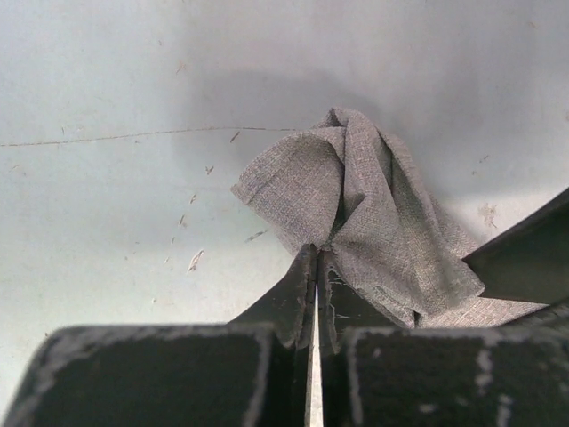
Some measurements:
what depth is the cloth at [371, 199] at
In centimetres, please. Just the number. 14.4
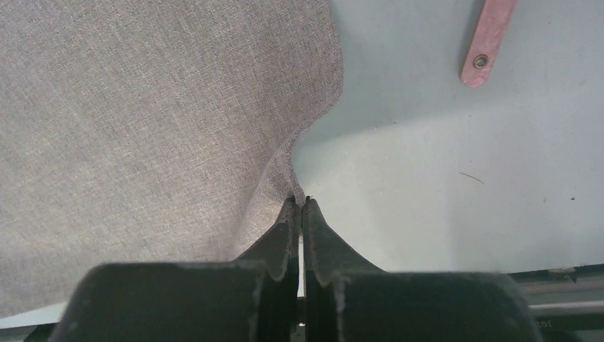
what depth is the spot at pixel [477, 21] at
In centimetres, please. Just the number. 13.5
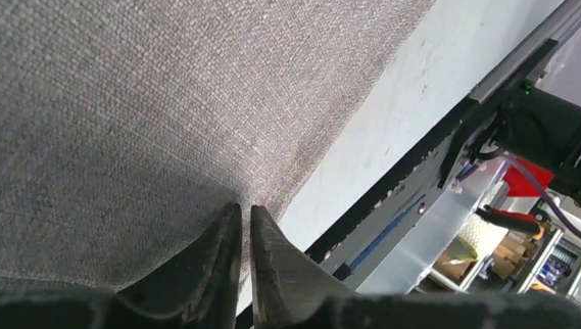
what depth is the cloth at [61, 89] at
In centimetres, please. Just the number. 7.3
